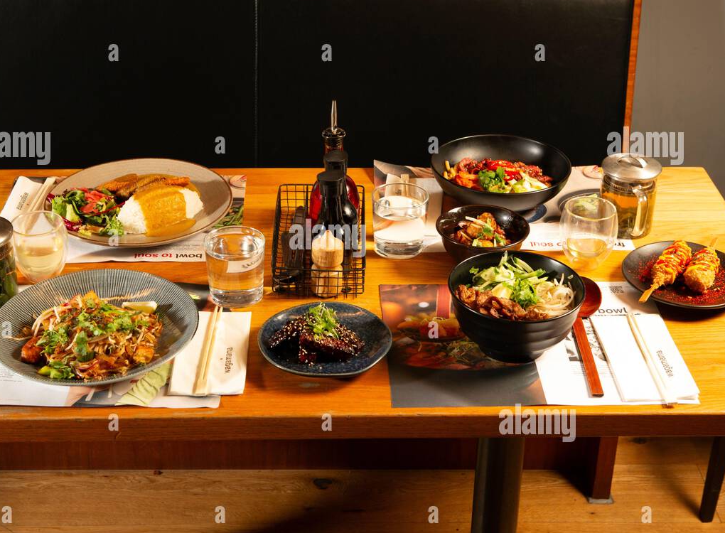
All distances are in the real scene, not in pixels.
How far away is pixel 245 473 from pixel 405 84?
1111mm

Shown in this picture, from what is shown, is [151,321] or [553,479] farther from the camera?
[553,479]

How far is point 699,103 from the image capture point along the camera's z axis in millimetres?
3053

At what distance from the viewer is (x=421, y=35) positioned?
7.67 ft

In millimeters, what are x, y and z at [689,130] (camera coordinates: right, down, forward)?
(1124, -469, 3098)

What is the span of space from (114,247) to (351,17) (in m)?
1.00

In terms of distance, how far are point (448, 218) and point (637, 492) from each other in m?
1.03

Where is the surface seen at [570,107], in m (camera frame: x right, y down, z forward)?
(0.56, -0.43, 2.42)

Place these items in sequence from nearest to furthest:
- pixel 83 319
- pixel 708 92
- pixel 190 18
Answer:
pixel 83 319 < pixel 190 18 < pixel 708 92

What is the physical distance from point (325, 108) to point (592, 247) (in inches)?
39.6

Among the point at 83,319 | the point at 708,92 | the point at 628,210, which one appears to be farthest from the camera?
the point at 708,92

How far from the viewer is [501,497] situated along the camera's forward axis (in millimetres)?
1596

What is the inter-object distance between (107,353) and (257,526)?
0.97m

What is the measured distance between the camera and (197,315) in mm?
1396

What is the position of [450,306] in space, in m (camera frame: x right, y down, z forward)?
(0.15, 0.07, 1.50)

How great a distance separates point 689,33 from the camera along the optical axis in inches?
115

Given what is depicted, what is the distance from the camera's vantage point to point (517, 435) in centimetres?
149

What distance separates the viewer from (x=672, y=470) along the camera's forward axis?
2308 millimetres

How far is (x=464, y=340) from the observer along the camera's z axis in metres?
1.42

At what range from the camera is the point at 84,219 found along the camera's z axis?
171 centimetres

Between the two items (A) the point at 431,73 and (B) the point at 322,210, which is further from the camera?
(A) the point at 431,73

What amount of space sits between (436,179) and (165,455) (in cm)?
105

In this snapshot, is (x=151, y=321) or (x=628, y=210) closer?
(x=151, y=321)
